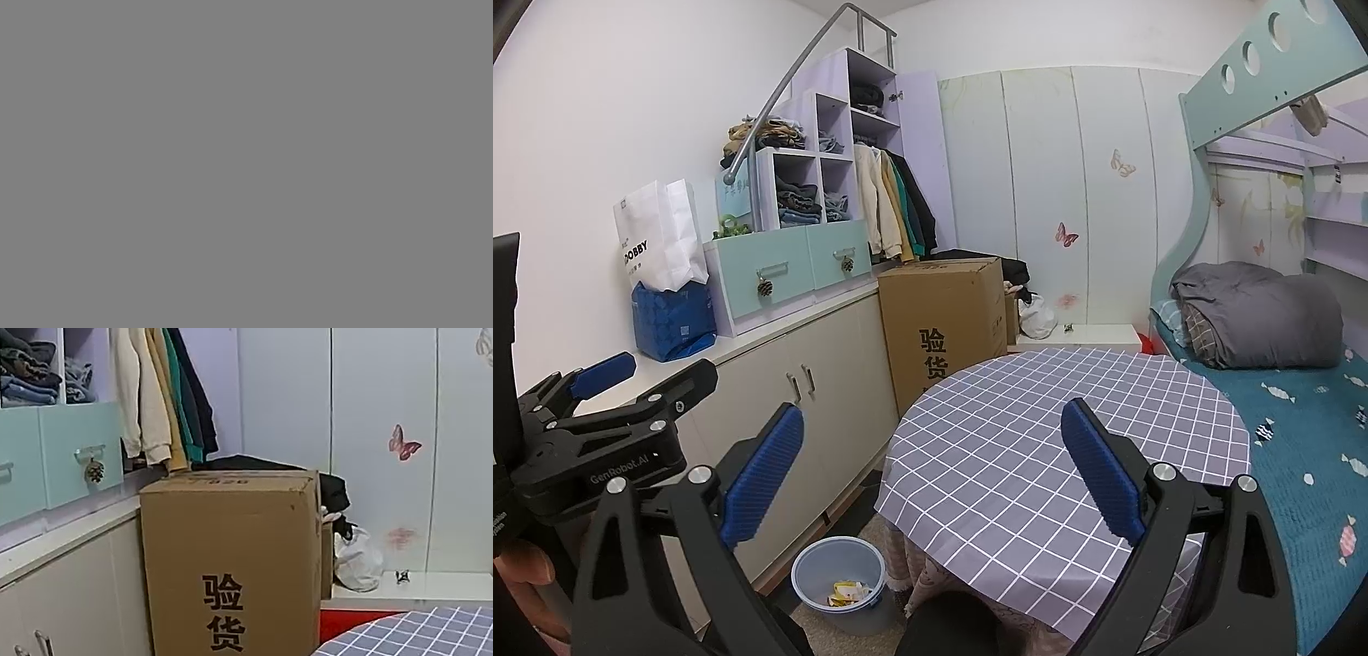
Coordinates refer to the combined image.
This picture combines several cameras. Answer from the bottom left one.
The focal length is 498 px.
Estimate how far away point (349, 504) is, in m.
1.883
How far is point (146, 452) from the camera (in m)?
1.416
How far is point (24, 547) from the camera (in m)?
0.972
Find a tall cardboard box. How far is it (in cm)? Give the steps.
Position in the image: (236, 611)
Edge pixels: (151, 619), (318, 608)
Size in pixels = sqrt((318 - 151)**2 + (619 - 608)**2) = 167 px
True size ~ 46.3 cm
Depth = focal length * true size / size in pixels = 498 * 46.3 / 167 = 138.1 cm
